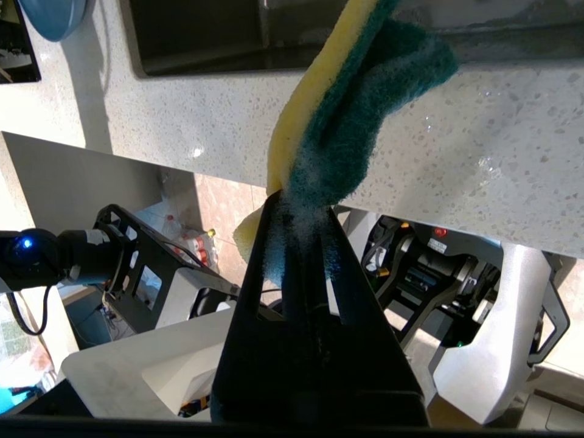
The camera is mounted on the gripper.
Which of these two is further from the camera: the spot at pixel <28, 66>, the spot at pixel <507, 162>? the spot at pixel <28, 66>
Which of these two is further from the camera: the spot at pixel <31, 351>, the spot at pixel <527, 393>? the spot at pixel <31, 351>
Which of these two is further from the camera: the spot at pixel <573, 146>, the spot at pixel <246, 101>? the spot at pixel <246, 101>
how far the spot at pixel <457, 393> from the spot at pixel <507, 162>
A rough figure will do. About 1054 millimetres apart.
distance camera the spot at pixel <457, 393>
A rough figure will do. The spot at pixel <457, 393> sits about 1094 millimetres away.
Could you work out the distance between the spot at pixel <246, 101> and the spot at pixel <573, 146>? A rough figure will do. Around 231 millimetres, point to point.
